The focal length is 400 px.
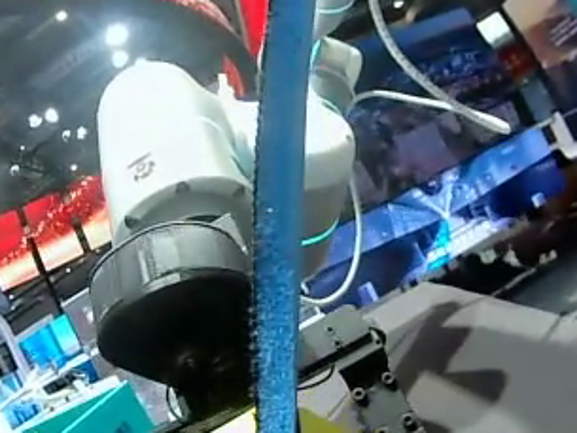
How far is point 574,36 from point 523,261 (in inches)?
132.33

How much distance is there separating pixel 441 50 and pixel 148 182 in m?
2.669

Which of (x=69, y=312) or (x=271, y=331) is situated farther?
(x=69, y=312)

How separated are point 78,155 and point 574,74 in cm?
764.5

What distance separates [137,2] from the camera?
4.409 m

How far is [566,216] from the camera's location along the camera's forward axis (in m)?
2.926

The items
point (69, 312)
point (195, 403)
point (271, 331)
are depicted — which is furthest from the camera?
point (69, 312)

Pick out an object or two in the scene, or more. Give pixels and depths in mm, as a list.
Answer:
- insole [286, 97]: 61 mm

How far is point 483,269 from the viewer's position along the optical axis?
2855 millimetres

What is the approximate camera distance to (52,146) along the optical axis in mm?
6016

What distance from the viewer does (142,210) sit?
0.206 meters

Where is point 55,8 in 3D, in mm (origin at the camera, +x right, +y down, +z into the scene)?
(-2847, -2666, 3865)

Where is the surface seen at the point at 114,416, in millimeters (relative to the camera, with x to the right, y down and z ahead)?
(-274, 302, 523)

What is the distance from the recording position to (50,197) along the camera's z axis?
624.0 centimetres

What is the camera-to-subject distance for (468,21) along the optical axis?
2.389m

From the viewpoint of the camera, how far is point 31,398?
437.3 cm

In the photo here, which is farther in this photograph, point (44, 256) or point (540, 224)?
point (44, 256)

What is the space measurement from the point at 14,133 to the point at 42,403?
166.53 inches
